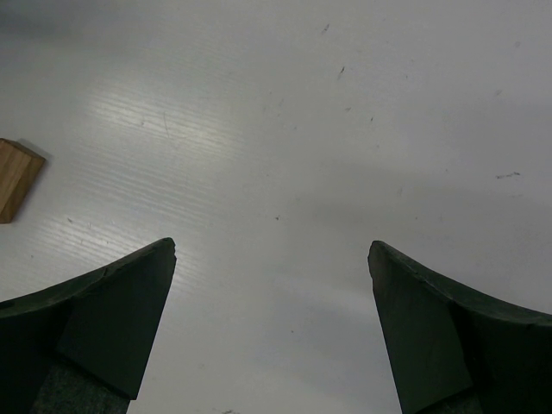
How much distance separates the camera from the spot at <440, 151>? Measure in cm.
25.8 cm.
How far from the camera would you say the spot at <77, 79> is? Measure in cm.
26.5 cm.
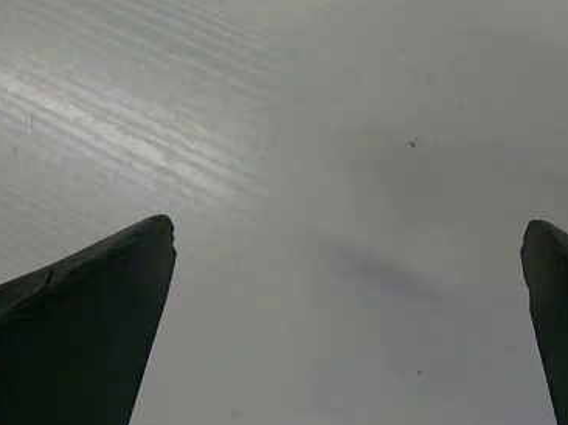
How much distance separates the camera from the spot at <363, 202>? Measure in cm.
22.6 cm.
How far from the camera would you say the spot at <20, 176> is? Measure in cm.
25.5 cm.
